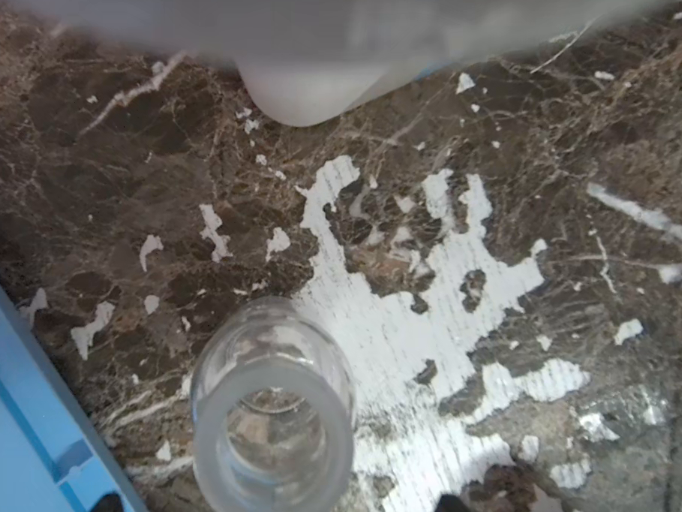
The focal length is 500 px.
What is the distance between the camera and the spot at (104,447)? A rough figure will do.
It's 7 in away.
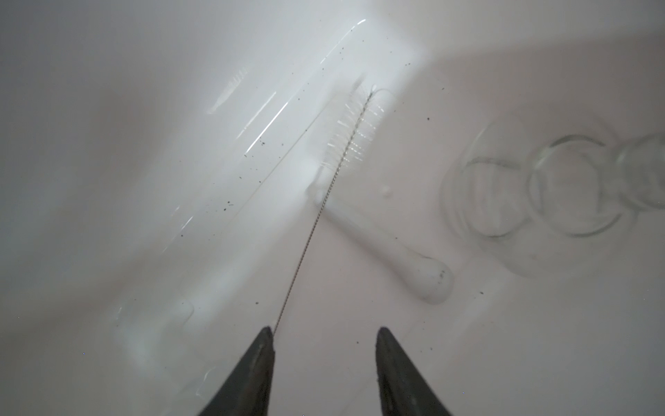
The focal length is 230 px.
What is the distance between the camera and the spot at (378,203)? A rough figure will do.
It's 6 in away.
